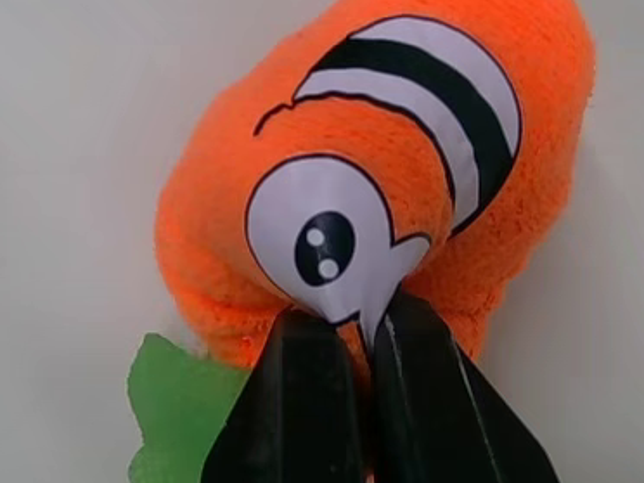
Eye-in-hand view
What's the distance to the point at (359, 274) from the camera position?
about 3.2 inches
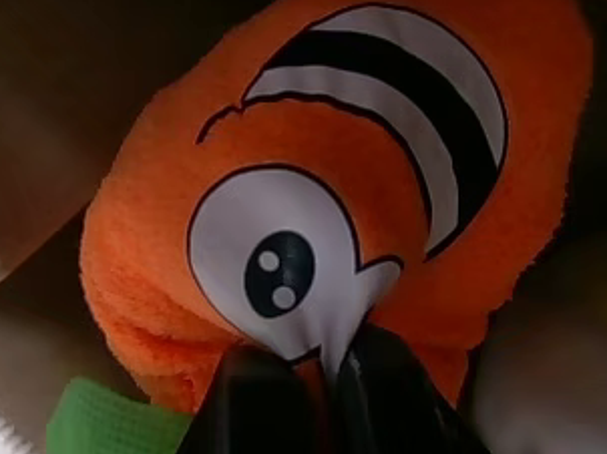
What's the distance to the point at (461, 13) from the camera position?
about 3.9 inches
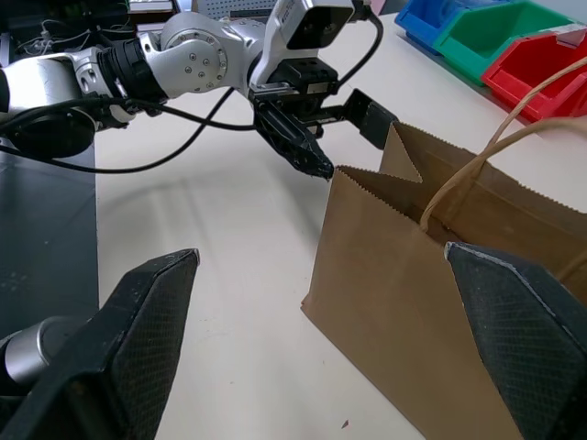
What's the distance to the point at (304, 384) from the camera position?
about 10.2 inches
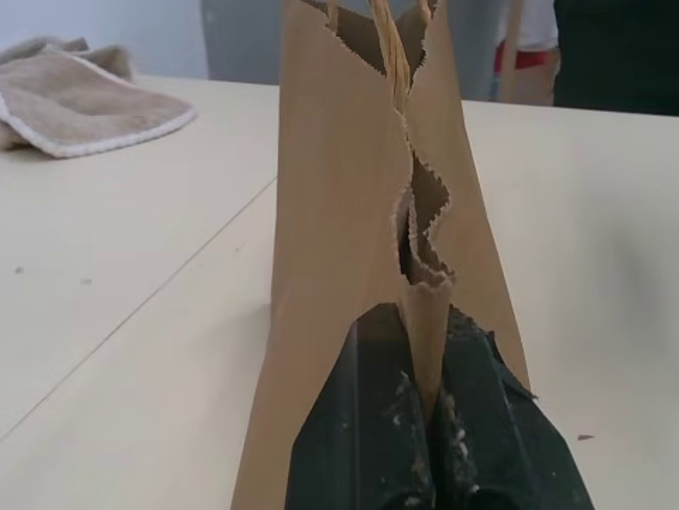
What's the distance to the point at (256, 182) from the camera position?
about 17.0 inches
